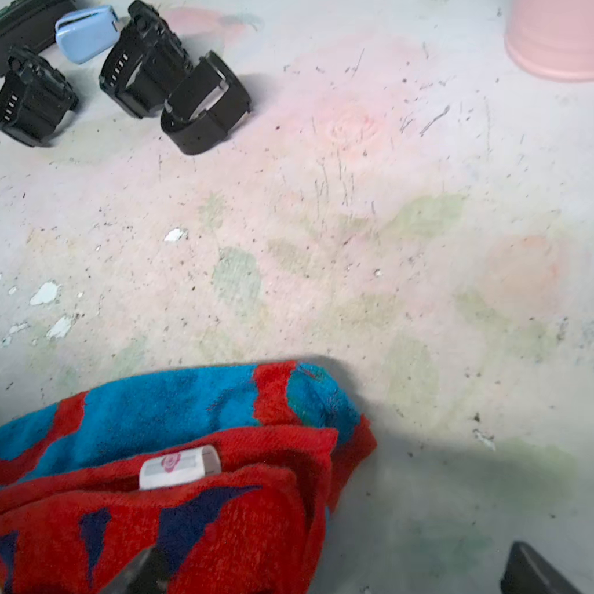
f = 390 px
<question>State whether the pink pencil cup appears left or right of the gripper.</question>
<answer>Right.</answer>
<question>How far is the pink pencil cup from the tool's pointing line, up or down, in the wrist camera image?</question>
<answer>14 cm up.</answer>
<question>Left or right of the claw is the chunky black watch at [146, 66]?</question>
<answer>Left.</answer>
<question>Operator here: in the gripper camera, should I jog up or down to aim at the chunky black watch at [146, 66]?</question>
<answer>Up.</answer>
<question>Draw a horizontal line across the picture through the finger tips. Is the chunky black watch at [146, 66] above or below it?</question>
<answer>Above.</answer>
